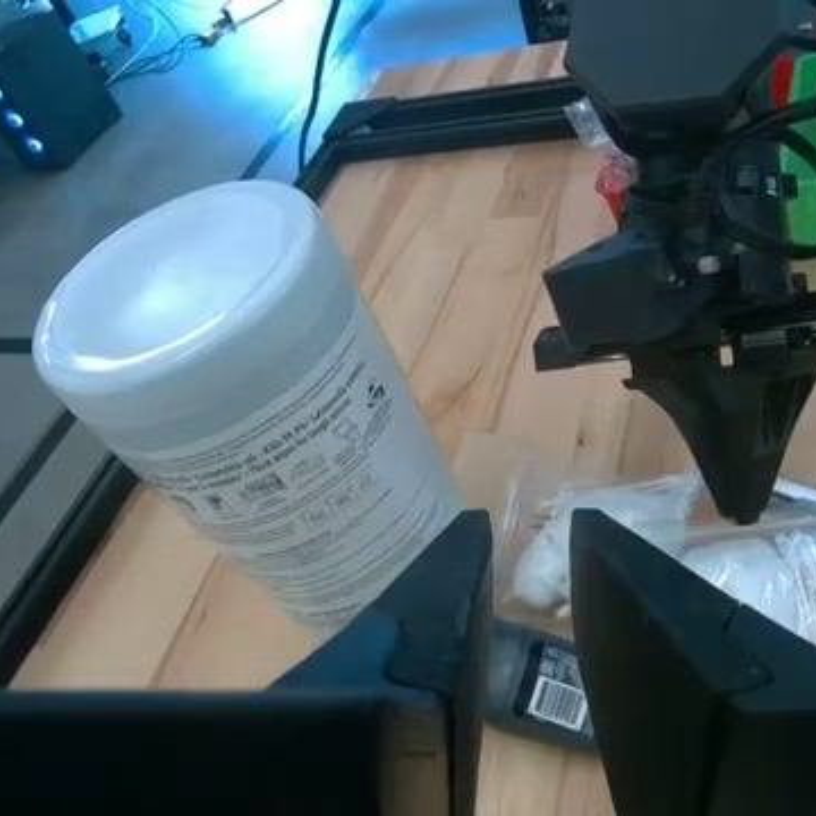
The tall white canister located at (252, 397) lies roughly 6 in from the fingertips.
